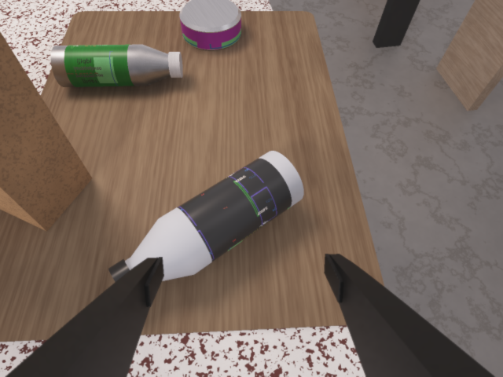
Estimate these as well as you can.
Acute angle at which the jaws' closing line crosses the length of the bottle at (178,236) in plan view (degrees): 37 deg
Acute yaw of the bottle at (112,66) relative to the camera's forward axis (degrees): 84 deg
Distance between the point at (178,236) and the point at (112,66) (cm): 24.7cm
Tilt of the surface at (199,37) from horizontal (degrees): 90 deg
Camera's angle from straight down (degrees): 33 deg
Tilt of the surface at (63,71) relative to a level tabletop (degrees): 64 deg
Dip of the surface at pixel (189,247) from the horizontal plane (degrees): 37 deg
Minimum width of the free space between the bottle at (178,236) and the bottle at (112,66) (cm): 16.6cm
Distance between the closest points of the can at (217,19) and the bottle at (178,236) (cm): 21.5cm
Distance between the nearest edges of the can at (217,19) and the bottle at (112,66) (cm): 4.9cm
